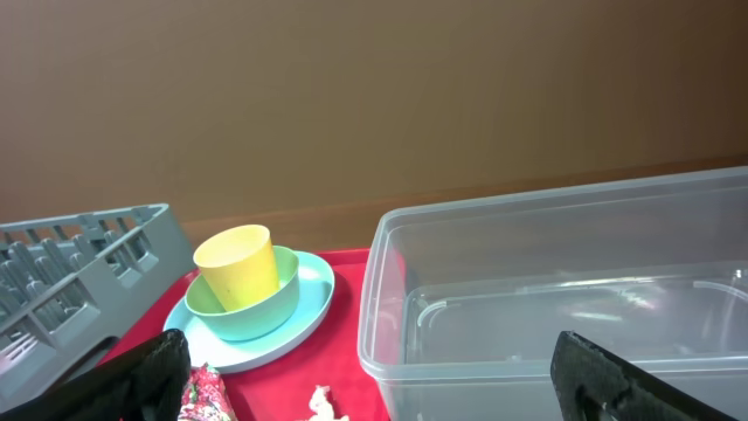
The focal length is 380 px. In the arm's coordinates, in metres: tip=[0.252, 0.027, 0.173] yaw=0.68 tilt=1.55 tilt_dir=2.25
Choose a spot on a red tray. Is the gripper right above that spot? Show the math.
Red tray: at (271, 390)
Where the gripper would land: below the image
Offset right in the image ~ -0.119 m
Offset up in the image ~ 0.150 m
Image right, in the arm's axes = (cos(yaw), sin(yaw)) = (cos(0.68), sin(0.68)) = (0.778, 0.629)
Image up, in the arm's axes = (-sin(yaw), cos(yaw)) = (-0.629, 0.778)
Move = offset right * image right + offset up * image up = -0.119 * (0.778, 0.629) + 0.150 * (-0.629, 0.778) = (-0.187, 0.042) m
Goal = tip + move = (0.252, 0.027) + (-0.187, 0.042) = (0.065, 0.069) m
Length of the move = sqrt((-0.187)**2 + 0.042**2) = 0.192 m
Lined up (within 0.02 m)? 0.192 >= 0.02, so no
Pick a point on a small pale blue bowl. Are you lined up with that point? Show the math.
Small pale blue bowl: at (246, 323)
Where the gripper would land: below the image
Offset right in the image ~ -0.146 m
Offset up in the image ~ 0.200 m
Image right, in the arm's axes = (cos(yaw), sin(yaw)) = (cos(0.68), sin(0.68)) = (0.778, 0.629)
Image up, in the arm's axes = (-sin(yaw), cos(yaw)) = (-0.629, 0.778)
Move = offset right * image right + offset up * image up = -0.146 * (0.778, 0.629) + 0.200 * (-0.629, 0.778) = (-0.239, 0.064) m
Goal = tip + move = (0.252, 0.027) + (-0.239, 0.064) = (0.013, 0.091) m
Length of the move = sqrt((-0.239)**2 + 0.064**2) = 0.247 m
Lined up (within 0.02 m)? 0.247 >= 0.02, so no
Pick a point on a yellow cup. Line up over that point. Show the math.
Yellow cup: at (235, 259)
Where the gripper would land: below the image
Offset right in the image ~ -0.145 m
Offset up in the image ~ 0.225 m
Image right, in the arm's axes = (cos(yaw), sin(yaw)) = (cos(0.68), sin(0.68)) = (0.778, 0.629)
Image up, in the arm's axes = (-sin(yaw), cos(yaw)) = (-0.629, 0.778)
Move = offset right * image right + offset up * image up = -0.145 * (0.778, 0.629) + 0.225 * (-0.629, 0.778) = (-0.254, 0.084) m
Goal = tip + move = (0.252, 0.027) + (-0.254, 0.084) = (-0.002, 0.111) m
Length of the move = sqrt((-0.254)**2 + 0.084**2) = 0.268 m
Lined up already (within 0.02 m)? 0.268 >= 0.02, so no
